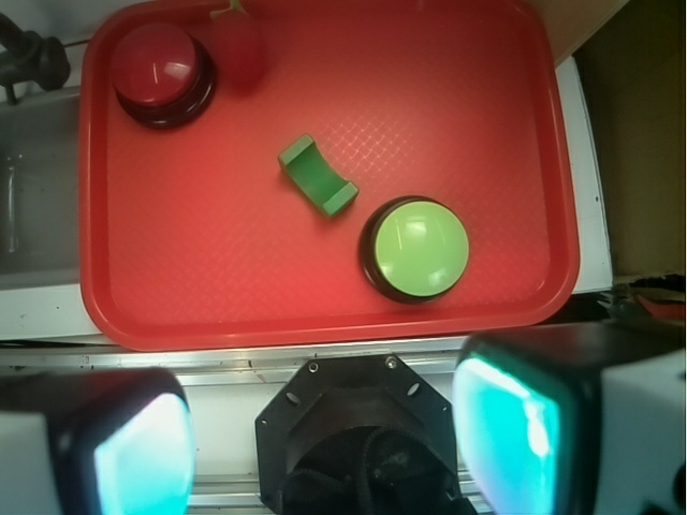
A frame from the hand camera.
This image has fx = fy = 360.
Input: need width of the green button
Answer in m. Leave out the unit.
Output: 0.072
